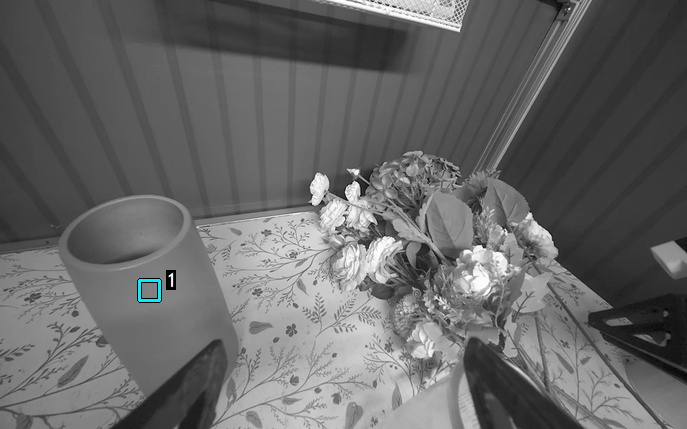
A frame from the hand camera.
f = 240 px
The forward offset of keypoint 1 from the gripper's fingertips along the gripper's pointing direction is 6 cm.
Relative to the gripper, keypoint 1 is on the left.
